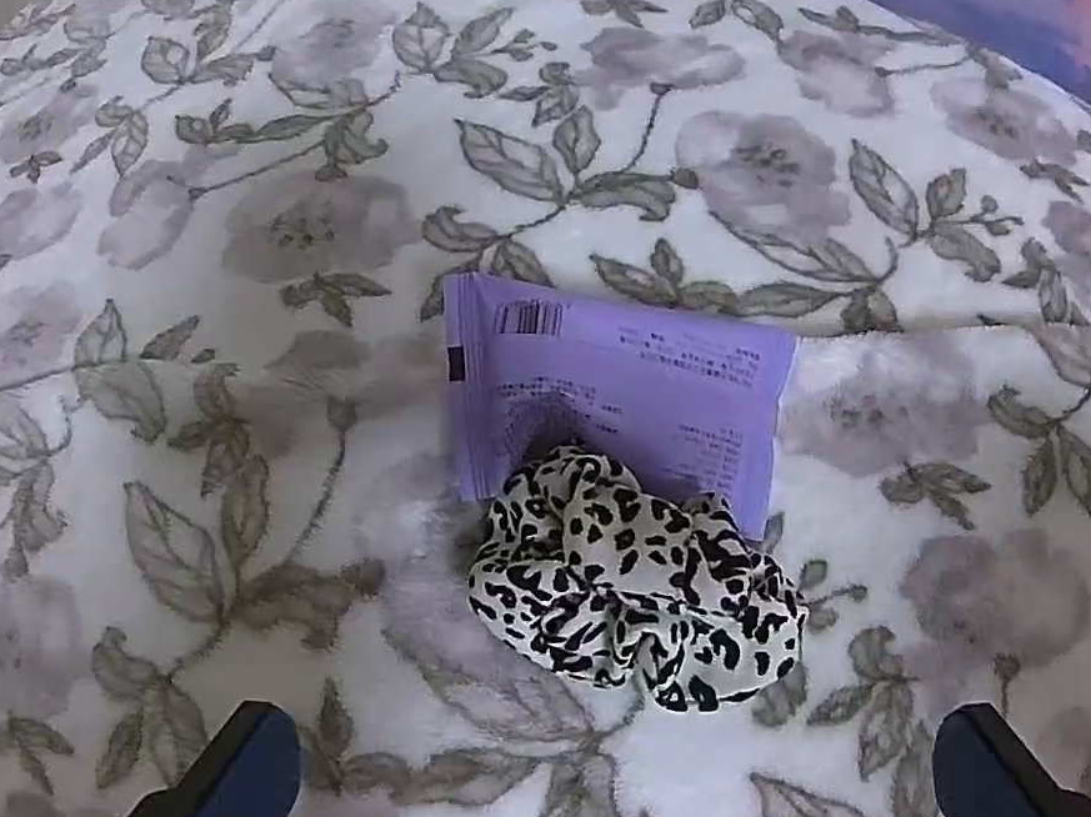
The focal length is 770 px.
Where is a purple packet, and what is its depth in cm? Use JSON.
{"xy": [615, 396], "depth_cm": 20.0}
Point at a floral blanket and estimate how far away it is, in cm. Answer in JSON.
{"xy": [114, 410], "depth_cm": 22.3}
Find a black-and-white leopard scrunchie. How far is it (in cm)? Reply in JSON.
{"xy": [635, 590], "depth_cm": 17.3}
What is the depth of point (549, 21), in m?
0.31
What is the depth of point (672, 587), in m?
0.17
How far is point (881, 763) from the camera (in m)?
0.20
